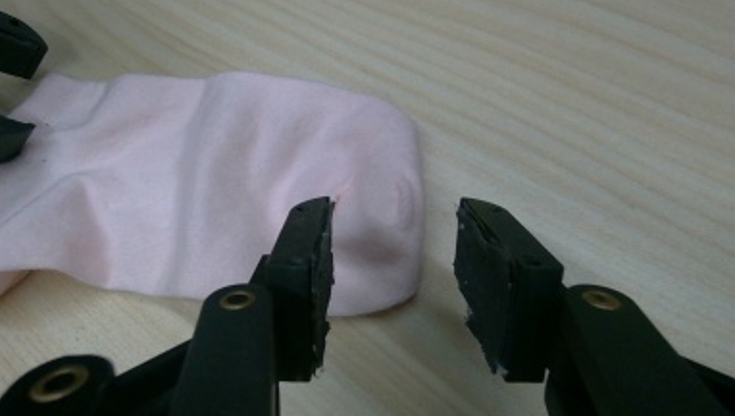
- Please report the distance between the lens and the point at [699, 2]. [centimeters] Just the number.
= 15.3
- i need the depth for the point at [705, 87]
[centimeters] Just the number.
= 14.0
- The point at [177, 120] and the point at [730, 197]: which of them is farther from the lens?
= point at [177, 120]
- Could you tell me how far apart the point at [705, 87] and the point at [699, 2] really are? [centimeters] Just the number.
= 3.7
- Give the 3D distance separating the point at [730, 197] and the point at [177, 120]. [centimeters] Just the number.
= 18.5
